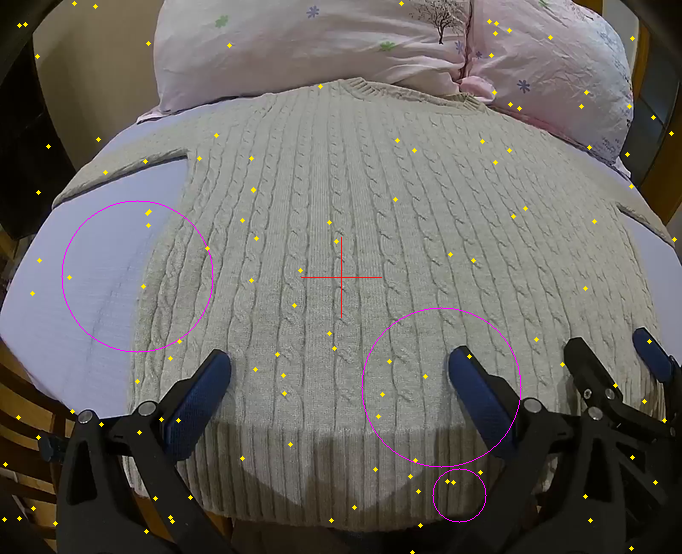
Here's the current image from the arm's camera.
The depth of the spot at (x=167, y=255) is 5.2 inches.
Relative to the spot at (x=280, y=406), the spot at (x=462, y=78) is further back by 6.8 inches.
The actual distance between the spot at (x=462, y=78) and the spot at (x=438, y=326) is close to 14.9 inches.
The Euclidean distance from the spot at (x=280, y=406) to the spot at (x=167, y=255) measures 4.2 inches.
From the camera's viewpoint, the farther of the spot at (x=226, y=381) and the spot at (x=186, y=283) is the spot at (x=186, y=283).
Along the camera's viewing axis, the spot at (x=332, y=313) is 4.5 inches out.
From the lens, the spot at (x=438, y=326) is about 4.3 inches away.
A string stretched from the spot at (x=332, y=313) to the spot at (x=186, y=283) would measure 3.1 inches.
